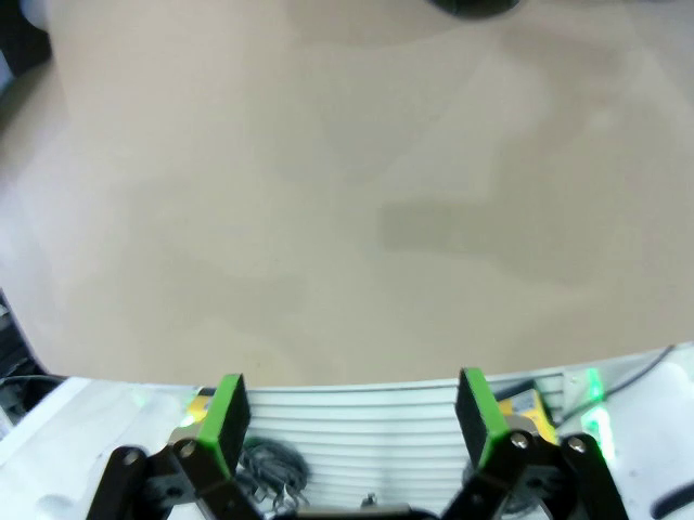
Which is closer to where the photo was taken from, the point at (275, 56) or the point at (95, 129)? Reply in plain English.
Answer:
The closer one is the point at (275, 56).
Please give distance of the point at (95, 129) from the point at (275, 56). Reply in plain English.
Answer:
Looks like 213 mm.
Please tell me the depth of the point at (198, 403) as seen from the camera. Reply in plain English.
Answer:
612 mm.
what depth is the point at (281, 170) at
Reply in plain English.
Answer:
Looks like 280 mm.
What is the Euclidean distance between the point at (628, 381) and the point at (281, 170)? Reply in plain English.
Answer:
About 449 mm apart.
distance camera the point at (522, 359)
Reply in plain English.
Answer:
286 mm, roughly.
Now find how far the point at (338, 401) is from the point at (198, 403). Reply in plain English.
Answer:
Just about 246 mm.
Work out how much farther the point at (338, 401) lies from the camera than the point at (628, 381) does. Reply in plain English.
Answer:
192 mm farther.
